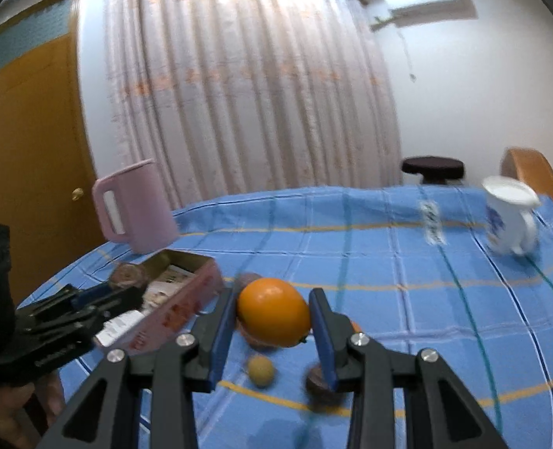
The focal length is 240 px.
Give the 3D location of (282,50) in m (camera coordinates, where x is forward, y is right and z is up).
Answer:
(1.253, 0.046, 1.136)

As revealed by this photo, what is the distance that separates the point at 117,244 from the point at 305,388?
1.979 ft

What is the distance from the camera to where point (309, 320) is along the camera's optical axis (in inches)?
4.13

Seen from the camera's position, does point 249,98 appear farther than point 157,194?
Yes

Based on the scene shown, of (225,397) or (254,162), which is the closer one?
(225,397)

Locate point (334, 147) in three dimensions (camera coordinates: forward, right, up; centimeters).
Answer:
(173.3, 44.9, 59.3)

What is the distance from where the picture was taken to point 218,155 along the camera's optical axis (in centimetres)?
119.8

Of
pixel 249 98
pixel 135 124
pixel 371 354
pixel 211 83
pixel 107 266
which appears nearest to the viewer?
pixel 371 354

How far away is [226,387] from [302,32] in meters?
1.977

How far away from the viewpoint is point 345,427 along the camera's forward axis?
12.0 centimetres

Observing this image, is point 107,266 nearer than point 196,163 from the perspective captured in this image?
Yes

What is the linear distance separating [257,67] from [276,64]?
13.6 centimetres

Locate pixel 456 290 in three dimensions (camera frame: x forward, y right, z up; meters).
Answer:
(0.213, 0.213, -0.074)

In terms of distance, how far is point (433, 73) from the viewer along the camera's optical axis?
1.634 meters

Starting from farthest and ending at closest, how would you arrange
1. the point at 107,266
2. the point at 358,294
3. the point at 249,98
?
the point at 249,98 → the point at 107,266 → the point at 358,294

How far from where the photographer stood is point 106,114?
32.81 inches

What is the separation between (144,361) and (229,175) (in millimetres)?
1314

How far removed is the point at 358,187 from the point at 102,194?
6.299 feet

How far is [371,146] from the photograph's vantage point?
1.990 m

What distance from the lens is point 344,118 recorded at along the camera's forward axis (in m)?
1.751

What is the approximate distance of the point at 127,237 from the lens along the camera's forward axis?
503 mm

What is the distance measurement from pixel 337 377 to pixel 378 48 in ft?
9.272

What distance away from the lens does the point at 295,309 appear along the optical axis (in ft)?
0.337
